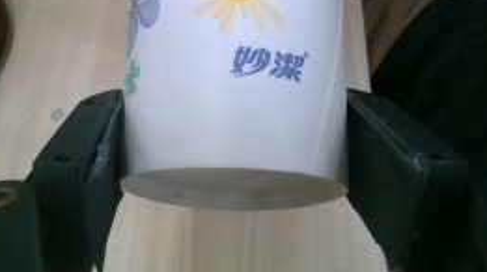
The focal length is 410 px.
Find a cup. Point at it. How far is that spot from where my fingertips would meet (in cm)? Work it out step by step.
Where the fingertips would meet: at (229, 116), depth: about 11.2 cm
Cup: at (234, 88), depth: about 7.2 cm
Ahead = object depth - fingertip depth = 7.2 - 11.2 = -4.0 cm
Right of the fingertips: about -0.3 cm
Down from the fingertips: about -0.7 cm
Straight-line distance = sqrt(ahead^2 + right^2 + down^2) = sqrt((-4.0)^2 + (-0.3)^2 + (-0.7)^2) = 4.1 cm
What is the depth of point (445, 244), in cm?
6.8
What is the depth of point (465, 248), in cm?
6.4
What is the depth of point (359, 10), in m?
0.224
